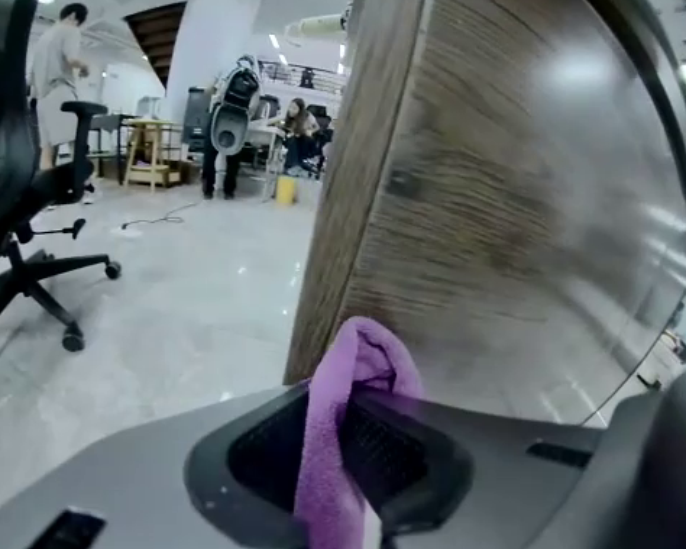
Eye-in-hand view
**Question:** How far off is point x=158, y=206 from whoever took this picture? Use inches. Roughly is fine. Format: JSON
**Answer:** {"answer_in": 53}

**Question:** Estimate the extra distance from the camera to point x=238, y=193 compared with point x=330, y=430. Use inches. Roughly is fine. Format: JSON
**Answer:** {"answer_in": 85}

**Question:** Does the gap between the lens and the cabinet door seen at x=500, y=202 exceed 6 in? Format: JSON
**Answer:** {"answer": false}

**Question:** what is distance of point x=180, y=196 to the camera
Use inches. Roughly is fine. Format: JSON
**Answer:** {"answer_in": 67}

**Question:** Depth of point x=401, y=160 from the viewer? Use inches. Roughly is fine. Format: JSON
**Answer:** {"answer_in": 3}

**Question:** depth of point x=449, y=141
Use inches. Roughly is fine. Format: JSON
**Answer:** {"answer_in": 3}

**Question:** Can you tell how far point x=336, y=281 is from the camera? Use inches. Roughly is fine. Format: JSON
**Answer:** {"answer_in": 4}

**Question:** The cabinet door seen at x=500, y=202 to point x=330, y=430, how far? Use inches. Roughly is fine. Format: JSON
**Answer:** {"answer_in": 5}

